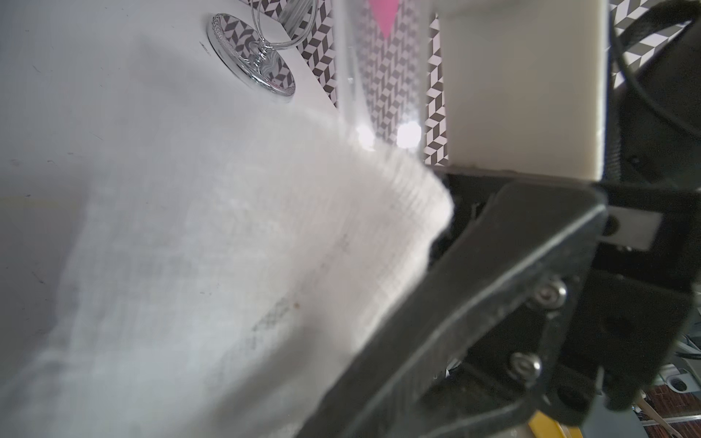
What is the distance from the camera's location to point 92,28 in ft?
0.814

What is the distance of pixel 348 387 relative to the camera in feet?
0.150

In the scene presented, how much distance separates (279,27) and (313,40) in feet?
0.295

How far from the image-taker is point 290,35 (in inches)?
24.65

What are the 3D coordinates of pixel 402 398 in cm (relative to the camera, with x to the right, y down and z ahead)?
(0.6, 2.9, 4.6)

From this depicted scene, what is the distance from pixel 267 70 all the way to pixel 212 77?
11.6 cm

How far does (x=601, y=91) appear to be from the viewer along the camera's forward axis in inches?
2.45

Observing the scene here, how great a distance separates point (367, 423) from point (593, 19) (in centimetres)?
9.6

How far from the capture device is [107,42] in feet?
0.831

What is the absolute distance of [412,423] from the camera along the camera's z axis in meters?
0.055

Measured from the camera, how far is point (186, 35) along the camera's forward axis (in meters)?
0.344

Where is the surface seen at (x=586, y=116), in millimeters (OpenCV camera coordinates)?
(58, -30, 66)

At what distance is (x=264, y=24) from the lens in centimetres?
53.9

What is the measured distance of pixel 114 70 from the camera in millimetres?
244

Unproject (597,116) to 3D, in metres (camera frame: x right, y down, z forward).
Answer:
(0.060, -0.029, 0.065)

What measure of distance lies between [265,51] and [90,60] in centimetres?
26.9

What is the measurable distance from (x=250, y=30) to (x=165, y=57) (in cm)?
19.9
